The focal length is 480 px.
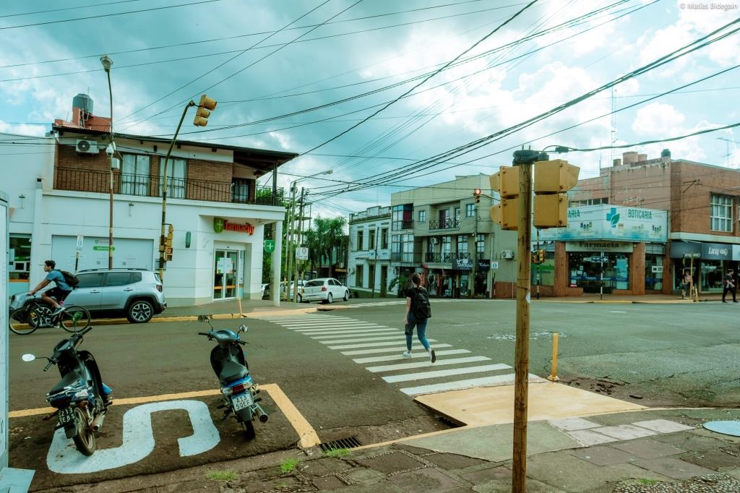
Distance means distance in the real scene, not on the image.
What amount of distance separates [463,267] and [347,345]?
34.6 meters

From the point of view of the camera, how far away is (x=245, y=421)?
561cm

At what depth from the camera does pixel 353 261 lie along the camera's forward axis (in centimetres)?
6253

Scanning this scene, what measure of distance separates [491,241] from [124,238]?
30.9 m

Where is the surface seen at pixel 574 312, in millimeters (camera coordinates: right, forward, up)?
(8493, 20078, -2741)

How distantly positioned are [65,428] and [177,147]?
20263 mm

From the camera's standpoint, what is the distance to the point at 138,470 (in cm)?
495

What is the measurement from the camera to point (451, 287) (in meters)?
47.4

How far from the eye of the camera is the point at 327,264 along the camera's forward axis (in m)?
66.6

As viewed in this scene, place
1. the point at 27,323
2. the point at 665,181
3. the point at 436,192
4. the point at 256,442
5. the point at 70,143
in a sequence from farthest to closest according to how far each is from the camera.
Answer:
the point at 436,192, the point at 665,181, the point at 70,143, the point at 27,323, the point at 256,442

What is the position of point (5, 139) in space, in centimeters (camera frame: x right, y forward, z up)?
(-1497, 1989, 438)

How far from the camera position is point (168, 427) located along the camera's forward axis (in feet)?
19.4

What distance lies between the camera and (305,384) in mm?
7973

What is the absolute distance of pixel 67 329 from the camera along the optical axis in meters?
13.4

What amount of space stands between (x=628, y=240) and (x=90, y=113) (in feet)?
117

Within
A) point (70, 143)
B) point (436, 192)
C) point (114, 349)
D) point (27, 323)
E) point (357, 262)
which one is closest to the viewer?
point (114, 349)

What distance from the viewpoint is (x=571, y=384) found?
8820 millimetres

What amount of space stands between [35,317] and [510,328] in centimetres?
1372

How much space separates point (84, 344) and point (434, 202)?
137 feet

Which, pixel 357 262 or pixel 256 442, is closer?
pixel 256 442

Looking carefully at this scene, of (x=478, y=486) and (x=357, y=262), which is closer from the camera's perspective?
(x=478, y=486)

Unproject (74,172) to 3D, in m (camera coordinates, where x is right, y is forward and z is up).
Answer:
(-13.05, 21.36, 3.27)

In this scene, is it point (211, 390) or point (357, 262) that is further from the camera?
point (357, 262)
